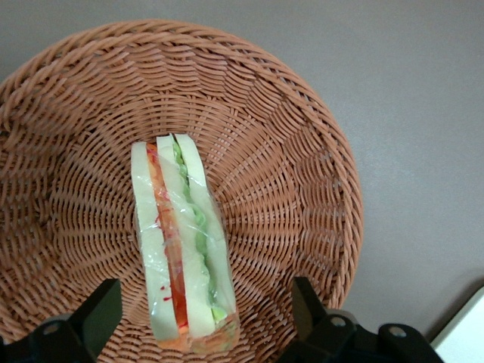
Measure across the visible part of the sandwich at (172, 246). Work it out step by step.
True size ≈ 5.3 cm
Edge pixels: (142, 251), (224, 238)
Apparent size = √((224 - 142)² + (251 - 238)²) = 83 px
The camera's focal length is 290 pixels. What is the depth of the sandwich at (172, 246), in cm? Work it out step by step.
Depth = focal length · true size / apparent size = 290 · 5.3 / 83 = 18.5 cm
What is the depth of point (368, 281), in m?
0.289
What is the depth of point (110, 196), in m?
0.250
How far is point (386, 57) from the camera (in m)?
0.251
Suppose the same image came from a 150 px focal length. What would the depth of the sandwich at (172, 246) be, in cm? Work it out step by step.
Depth = focal length · true size / apparent size = 150 · 5.3 / 83 = 9.6 cm
